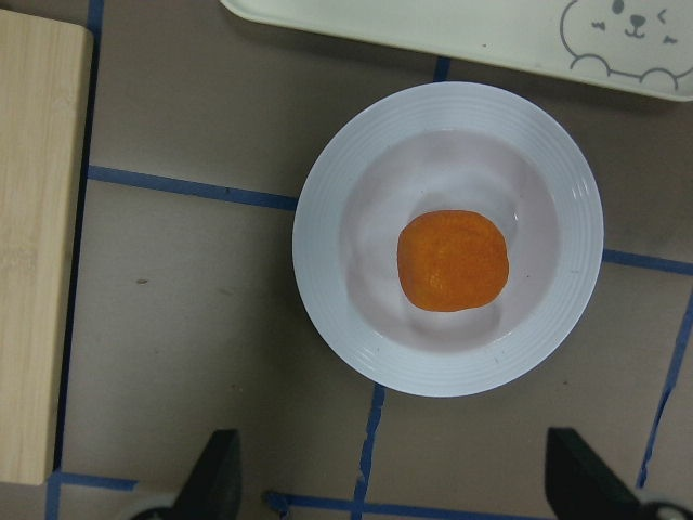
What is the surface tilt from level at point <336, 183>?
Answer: 19°.
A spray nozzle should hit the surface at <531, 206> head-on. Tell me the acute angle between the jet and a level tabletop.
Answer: 50°.
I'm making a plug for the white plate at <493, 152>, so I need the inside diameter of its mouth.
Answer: 20.2 centimetres.
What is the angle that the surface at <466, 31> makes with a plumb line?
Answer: 89°.
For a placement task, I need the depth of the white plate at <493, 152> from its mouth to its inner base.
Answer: 2.8 centimetres.
